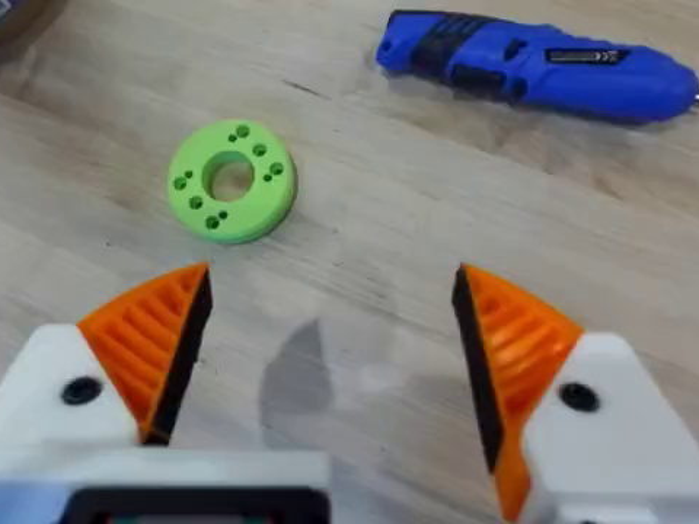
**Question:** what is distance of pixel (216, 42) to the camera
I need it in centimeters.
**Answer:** 41.4 centimeters.

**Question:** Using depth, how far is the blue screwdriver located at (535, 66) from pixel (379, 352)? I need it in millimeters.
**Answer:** 212 millimeters.

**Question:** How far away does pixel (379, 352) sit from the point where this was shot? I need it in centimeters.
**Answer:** 35.7 centimeters.

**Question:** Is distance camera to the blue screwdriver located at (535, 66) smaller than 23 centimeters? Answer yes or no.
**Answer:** No.

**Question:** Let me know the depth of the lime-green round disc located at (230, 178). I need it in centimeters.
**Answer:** 38.4 centimeters.

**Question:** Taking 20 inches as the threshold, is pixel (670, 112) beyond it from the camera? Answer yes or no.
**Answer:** No.

